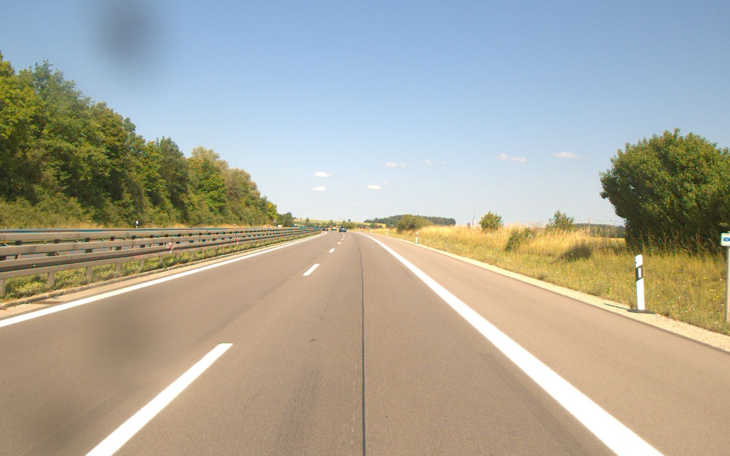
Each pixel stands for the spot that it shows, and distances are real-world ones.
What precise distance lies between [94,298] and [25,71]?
52.0 m

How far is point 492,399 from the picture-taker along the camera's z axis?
5.97 metres

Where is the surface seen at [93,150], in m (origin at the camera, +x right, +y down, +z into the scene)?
(-24.04, -6.52, 59.90)

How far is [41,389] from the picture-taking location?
620cm

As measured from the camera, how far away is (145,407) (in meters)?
5.70

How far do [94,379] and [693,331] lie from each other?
28.3ft

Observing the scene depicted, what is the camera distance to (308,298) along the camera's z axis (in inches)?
562

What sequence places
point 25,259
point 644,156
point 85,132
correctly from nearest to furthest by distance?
point 25,259, point 644,156, point 85,132

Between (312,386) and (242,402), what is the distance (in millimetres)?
777

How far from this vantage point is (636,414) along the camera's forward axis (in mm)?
5627

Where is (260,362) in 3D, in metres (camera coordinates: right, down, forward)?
(-1.16, 1.42, 7.49)

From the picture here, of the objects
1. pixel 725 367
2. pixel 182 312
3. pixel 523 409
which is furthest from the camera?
pixel 182 312

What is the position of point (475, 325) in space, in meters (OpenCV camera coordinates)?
(1.71, 1.44, 10.42)

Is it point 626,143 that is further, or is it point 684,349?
point 626,143

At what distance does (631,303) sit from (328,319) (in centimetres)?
707

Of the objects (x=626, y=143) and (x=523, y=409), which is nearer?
(x=523, y=409)

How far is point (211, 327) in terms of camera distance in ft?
32.9

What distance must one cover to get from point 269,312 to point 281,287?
4830mm

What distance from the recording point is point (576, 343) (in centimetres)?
898

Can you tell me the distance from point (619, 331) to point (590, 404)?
4.61m

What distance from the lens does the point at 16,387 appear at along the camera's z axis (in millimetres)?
6356

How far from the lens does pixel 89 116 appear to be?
2427 inches

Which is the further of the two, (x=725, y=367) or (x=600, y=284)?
(x=600, y=284)
